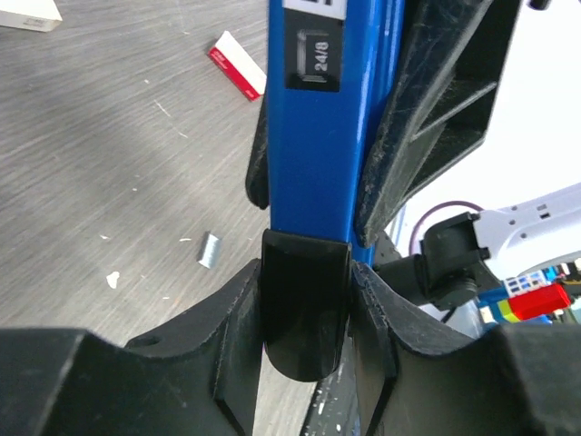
Tell me the distance between the camera and pixel x=77, y=289. In inches, please. Answer in a sentence. The distance from the camera to pixel x=77, y=289 comes out to 9.0 in.
What's the depth of pixel x=212, y=408 in this frame? In inches, please. Answer in a sentence. The distance from the camera to pixel x=212, y=408 comes out to 2.7 in.
What's the length of the vector from pixel x=77, y=289 to pixel x=404, y=267? In inches, please. Answer in a sentence. In the real scene, pixel x=77, y=289 and pixel x=404, y=267 are separated by 13.7 in, point to point.
I'd like to know how much farther pixel x=404, y=267 is than pixel x=185, y=255 from where the camera is. In inches, please. Answer in a sentence. The range offset of pixel x=404, y=267 beyond pixel x=185, y=255 is 6.5 in.
Checking: how far is pixel x=59, y=235 from my camera right now? In inches, please. Answer in a sentence. From where the picture was taken, pixel x=59, y=235 is about 9.1 in away.
Pixel x=113, y=217 or pixel x=226, y=407: which one is farther away from the camera? Answer in a sentence. As for pixel x=113, y=217 and pixel x=226, y=407, the farther away is pixel x=113, y=217.
If you measured straight from pixel x=185, y=255 to pixel x=226, y=407 with a ruler, what would you get? In inches, please. Answer in a sentence. The estimated distance from pixel x=226, y=407 to pixel x=185, y=255 is 8.9 in.
